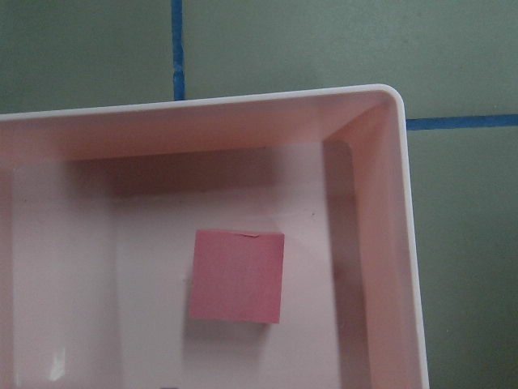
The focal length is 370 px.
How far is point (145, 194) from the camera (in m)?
0.329
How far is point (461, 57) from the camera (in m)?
0.330
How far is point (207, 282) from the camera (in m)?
0.261
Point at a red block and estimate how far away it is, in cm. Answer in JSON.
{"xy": [238, 265], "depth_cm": 26.1}
